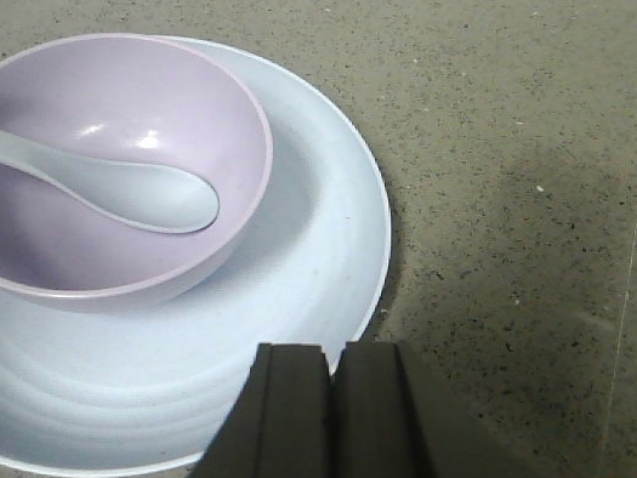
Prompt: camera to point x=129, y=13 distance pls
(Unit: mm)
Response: Looks like 374 mm.

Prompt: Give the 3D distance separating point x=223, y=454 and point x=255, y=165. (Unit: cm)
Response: It comes to 18.9 cm.

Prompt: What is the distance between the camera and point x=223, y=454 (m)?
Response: Depth: 0.079 m.

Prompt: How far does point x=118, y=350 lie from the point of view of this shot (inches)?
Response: I'd estimate 10.0 in.

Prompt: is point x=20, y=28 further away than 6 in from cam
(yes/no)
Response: yes

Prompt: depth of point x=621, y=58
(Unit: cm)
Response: Close to 40.5 cm.

